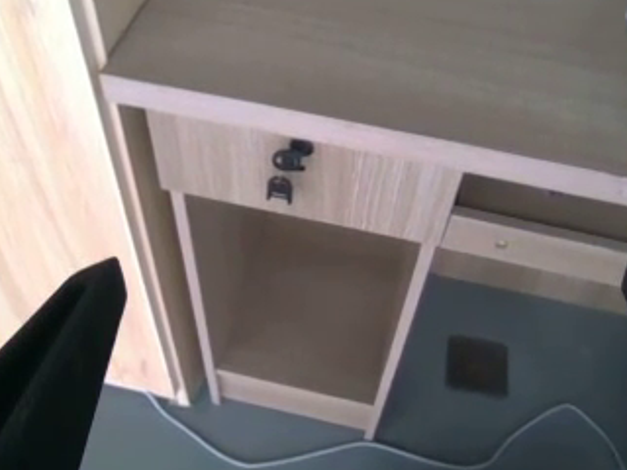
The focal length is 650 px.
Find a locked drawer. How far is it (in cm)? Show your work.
Pixel: (275, 173)
Edges: (156, 148), (450, 208)
Size in the image = √((450 - 156)² + (208 - 148)²) = 300 px
Actual size ≈ 27.6 cm
Depth = focal length × actual size / size in the image = 650 × 27.6 / 300 = 59.8 cm
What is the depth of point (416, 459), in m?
1.076
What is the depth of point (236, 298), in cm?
99.6
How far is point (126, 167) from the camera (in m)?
0.621
